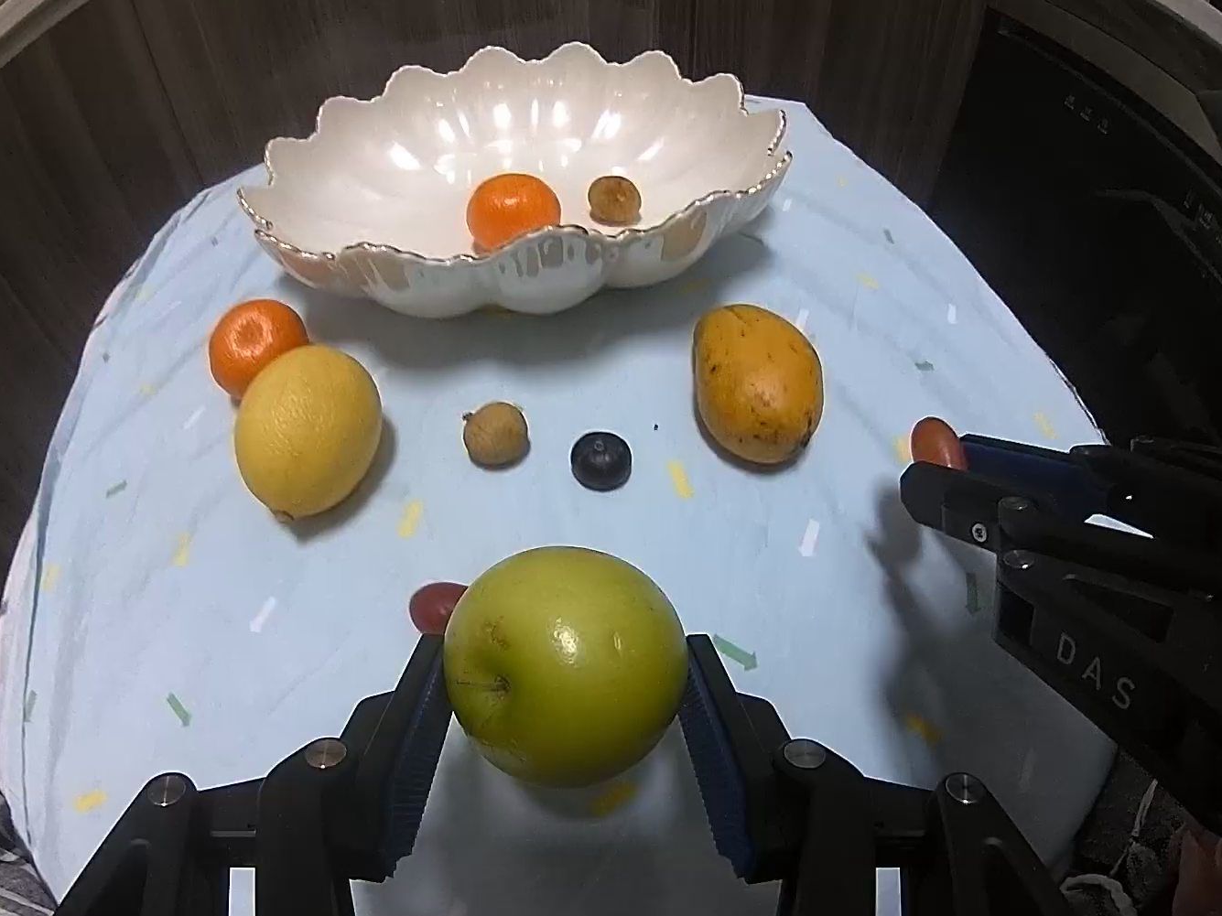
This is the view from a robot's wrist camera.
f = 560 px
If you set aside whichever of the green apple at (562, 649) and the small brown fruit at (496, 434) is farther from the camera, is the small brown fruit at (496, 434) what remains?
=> no
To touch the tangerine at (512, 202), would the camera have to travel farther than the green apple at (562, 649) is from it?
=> yes
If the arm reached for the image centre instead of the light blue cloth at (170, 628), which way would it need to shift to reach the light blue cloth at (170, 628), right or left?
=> left
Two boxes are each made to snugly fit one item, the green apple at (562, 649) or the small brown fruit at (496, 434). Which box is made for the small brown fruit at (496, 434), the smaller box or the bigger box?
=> the smaller box
